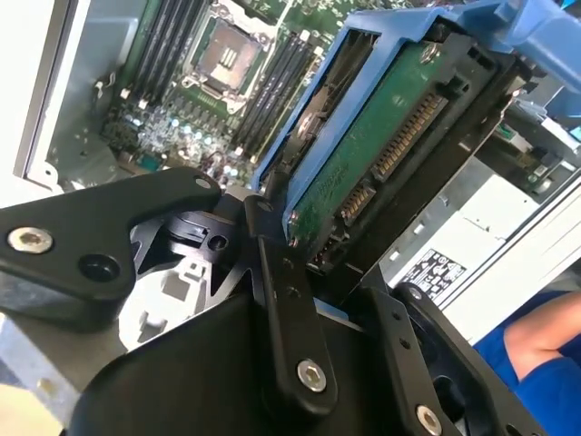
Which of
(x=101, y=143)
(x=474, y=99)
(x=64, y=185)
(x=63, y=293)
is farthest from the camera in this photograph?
(x=101, y=143)

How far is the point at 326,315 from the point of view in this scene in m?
0.10

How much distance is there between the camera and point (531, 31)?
0.234 feet

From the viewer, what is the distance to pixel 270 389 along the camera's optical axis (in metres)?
0.06

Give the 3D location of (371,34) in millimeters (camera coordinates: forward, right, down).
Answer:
(132, 31, -67)

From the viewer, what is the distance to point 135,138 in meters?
0.43

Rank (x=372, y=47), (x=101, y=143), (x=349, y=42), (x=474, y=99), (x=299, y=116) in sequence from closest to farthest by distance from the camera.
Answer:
(x=474, y=99) < (x=372, y=47) < (x=349, y=42) < (x=299, y=116) < (x=101, y=143)

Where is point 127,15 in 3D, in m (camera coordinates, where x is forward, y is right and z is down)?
(0.332, -0.151, -0.187)

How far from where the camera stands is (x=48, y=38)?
0.841 feet

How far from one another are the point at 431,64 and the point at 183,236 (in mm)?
83

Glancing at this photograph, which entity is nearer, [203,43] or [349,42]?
[349,42]

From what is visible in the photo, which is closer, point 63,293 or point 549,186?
point 63,293

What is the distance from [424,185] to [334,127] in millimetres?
41

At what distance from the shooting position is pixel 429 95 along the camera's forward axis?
0.09m

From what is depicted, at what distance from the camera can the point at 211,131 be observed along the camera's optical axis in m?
0.43

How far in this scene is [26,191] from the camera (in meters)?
0.31

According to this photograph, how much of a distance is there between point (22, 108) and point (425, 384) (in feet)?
1.11

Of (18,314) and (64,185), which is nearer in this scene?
(18,314)

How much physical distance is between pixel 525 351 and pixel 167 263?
1016 millimetres

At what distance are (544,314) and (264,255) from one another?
1.02m

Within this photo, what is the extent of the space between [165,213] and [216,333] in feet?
0.12

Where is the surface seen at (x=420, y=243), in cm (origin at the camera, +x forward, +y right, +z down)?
(34.8, 12.8, 2.7)

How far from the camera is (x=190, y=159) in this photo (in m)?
0.44
